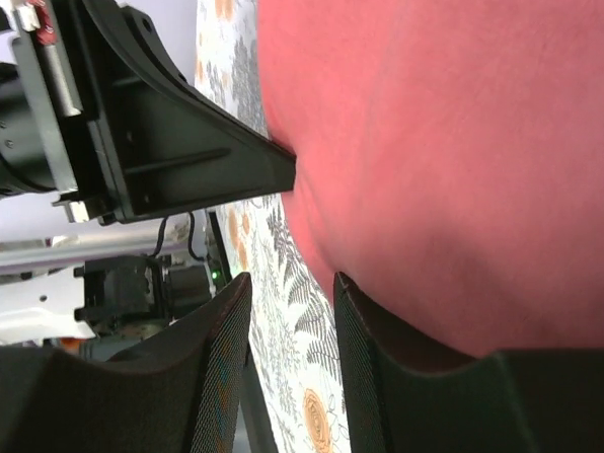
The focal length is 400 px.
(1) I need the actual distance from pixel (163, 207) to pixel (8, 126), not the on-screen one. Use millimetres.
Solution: approx. 78 mm
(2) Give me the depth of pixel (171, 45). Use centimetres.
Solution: approx. 53.3 cm
